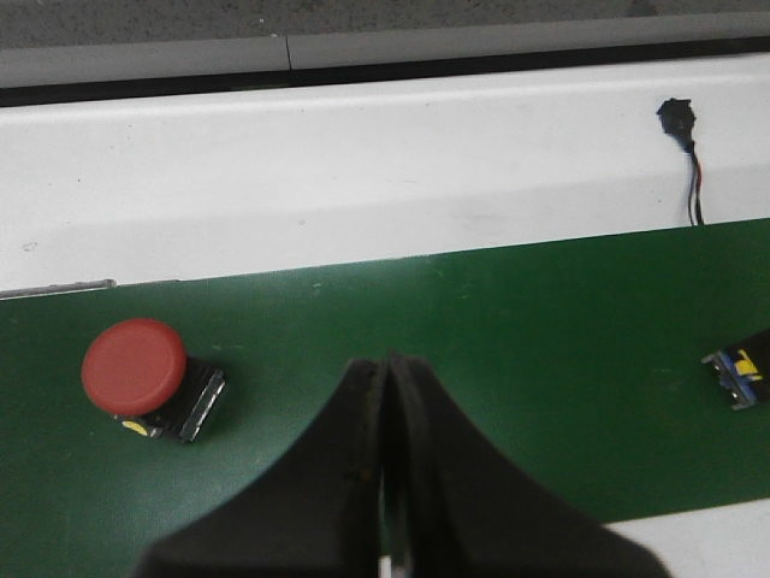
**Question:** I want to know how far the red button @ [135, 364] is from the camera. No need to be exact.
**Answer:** 10 in.

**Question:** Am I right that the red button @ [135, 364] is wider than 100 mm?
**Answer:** No.

